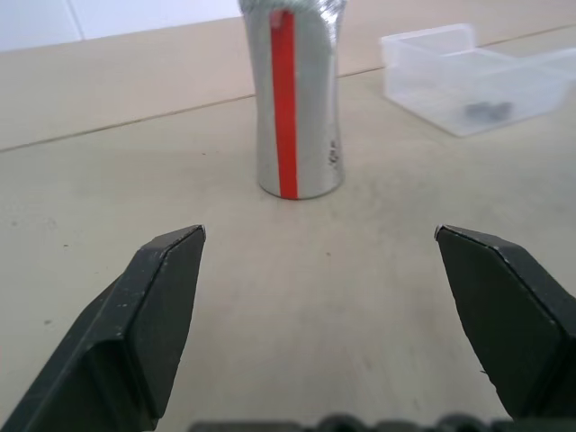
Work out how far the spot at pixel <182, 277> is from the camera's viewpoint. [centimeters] about 8.2 centimeters
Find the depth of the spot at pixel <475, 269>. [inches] about 3.3 inches
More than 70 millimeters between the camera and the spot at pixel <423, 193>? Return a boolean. true
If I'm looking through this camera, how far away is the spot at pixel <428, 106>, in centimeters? about 23.2 centimeters
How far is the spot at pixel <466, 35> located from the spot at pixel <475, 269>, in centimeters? about 26.8 centimeters
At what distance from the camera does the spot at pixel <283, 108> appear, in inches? about 6.2 inches
